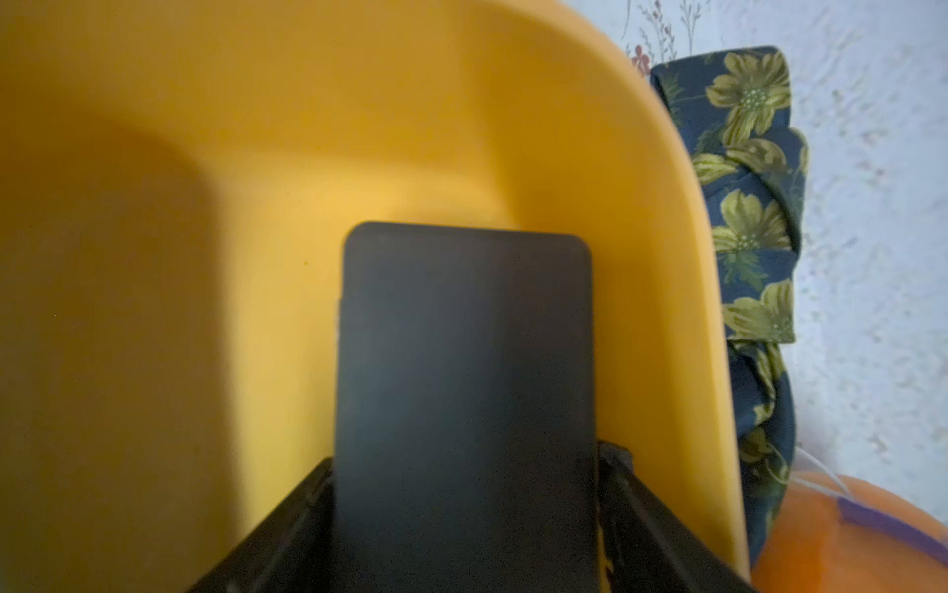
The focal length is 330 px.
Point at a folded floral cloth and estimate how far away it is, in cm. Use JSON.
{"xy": [748, 205], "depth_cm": 13.9}
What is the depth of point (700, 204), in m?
0.084
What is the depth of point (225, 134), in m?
0.078
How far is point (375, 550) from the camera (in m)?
0.073
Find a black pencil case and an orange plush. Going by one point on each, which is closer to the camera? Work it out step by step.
Black pencil case: at (465, 333), depth ≈ 8.1 cm
Orange plush: at (846, 544), depth ≈ 11.7 cm
Compare the depths: 8.1 < 11.7
Closer to the camera: black pencil case
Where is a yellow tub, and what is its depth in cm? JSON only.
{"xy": [205, 205], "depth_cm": 8.6}
